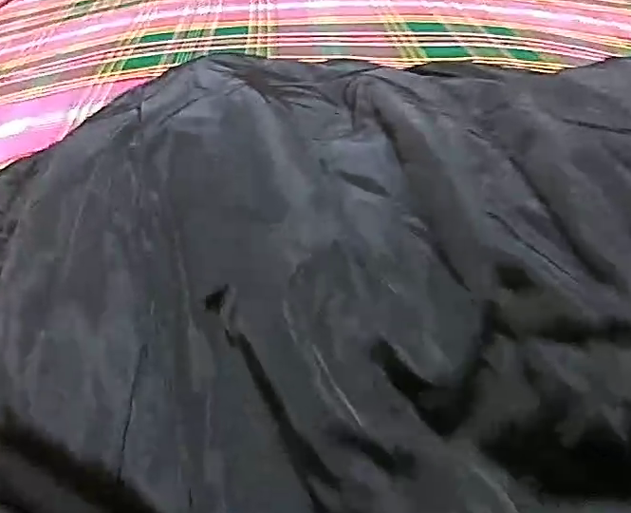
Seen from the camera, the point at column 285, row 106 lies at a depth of 21.9 centimetres.
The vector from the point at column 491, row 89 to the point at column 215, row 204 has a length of 11.4 centimetres.
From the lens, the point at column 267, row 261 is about 17.1 centimetres away.
